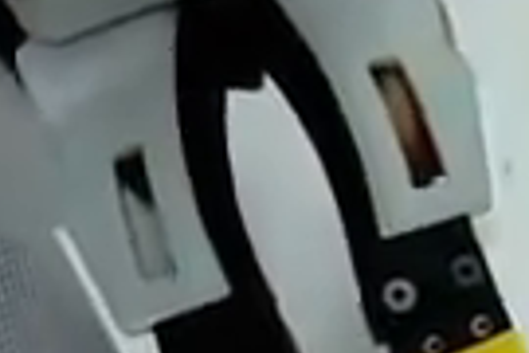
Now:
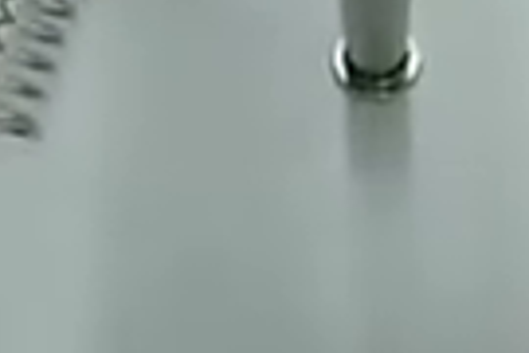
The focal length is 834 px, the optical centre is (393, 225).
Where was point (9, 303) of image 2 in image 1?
out of view
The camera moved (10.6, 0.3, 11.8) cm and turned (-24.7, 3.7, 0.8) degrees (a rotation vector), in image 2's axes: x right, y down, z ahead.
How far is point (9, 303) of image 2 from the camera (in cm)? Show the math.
Same point in image 1: out of view, so can't triangulate
Depth by eye ≈ 14.6 cm
